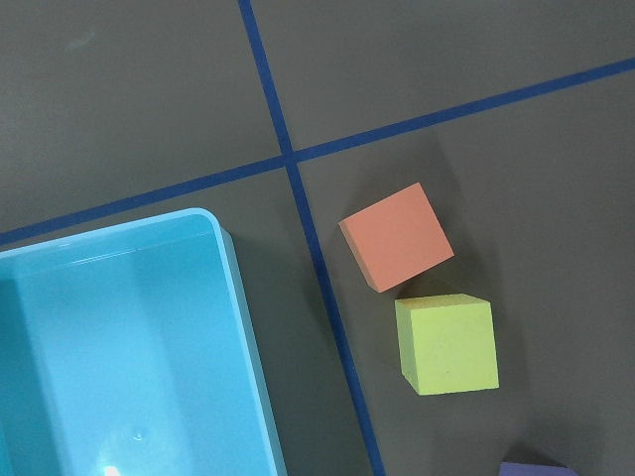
Operator: Less than 20 cm from the camera: is that where the point at (345,444) is?
A) Yes
B) No
Robot: B
Operator: If you measured straight from the point at (624,420) to the point at (148,96) with a ruler, what would you get?
A) 50 cm
B) 90 cm
Robot: A
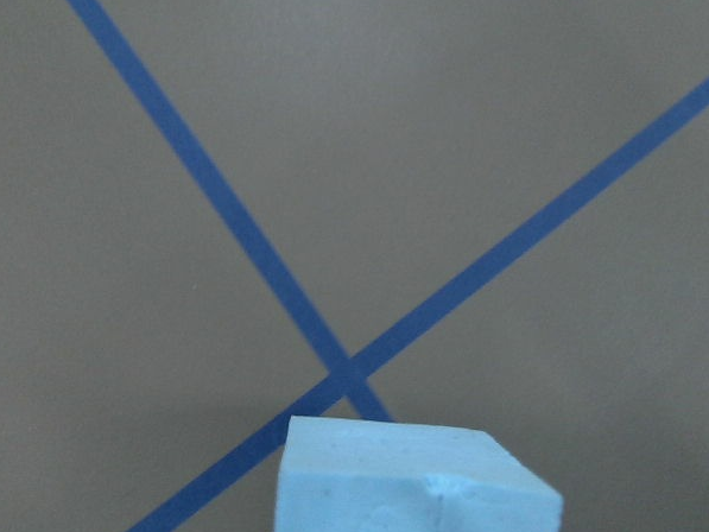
Operator: Less than 9 cm from the camera: is that where the point at (368,401) is?
A) No
B) Yes
Robot: A
Operator: If you measured straight from the point at (277,388) to the point at (144,518) with a ruler, what would you get?
A) 14 cm
B) 3 cm
C) 30 cm
D) 7 cm
Robot: D
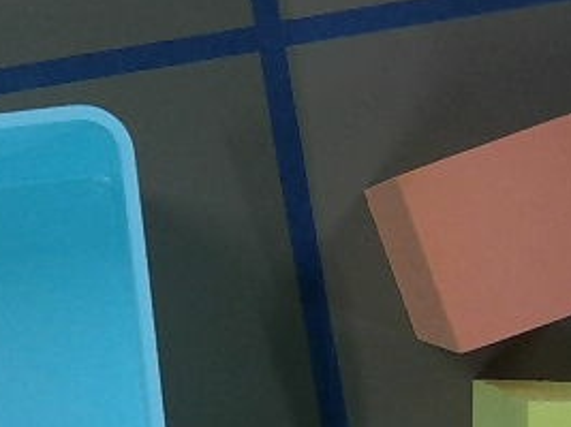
Operator: Less than 60 cm from the camera: is that where the point at (343,191) is?
A) No
B) Yes
Robot: B
Operator: If you measured straight from the point at (13,378) to the point at (484,45) with a ruler, what would you get?
A) 11 cm
B) 2 cm
C) 22 cm
D) 5 cm
Robot: C
